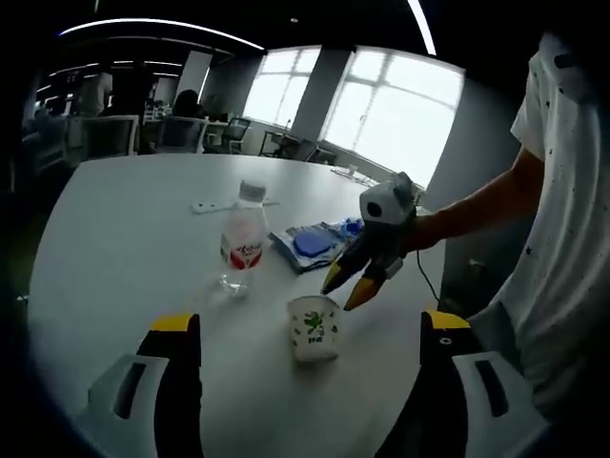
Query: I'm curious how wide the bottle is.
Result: 2.1 inches
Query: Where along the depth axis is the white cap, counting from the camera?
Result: 8.8 inches
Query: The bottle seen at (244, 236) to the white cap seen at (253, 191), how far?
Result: 2.2 inches
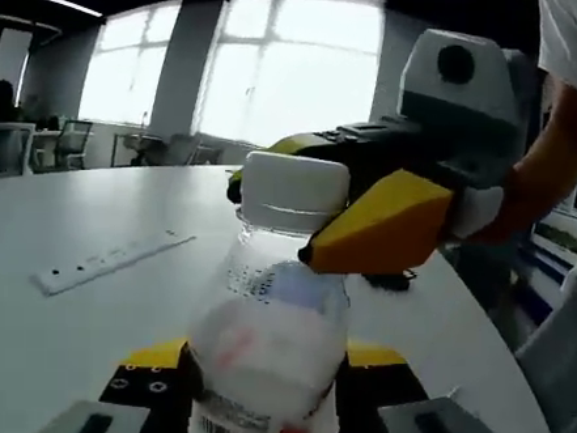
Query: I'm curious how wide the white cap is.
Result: 0.8 inches
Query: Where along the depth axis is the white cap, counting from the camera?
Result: 3.0 inches
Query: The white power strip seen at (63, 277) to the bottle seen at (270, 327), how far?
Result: 11.4 inches
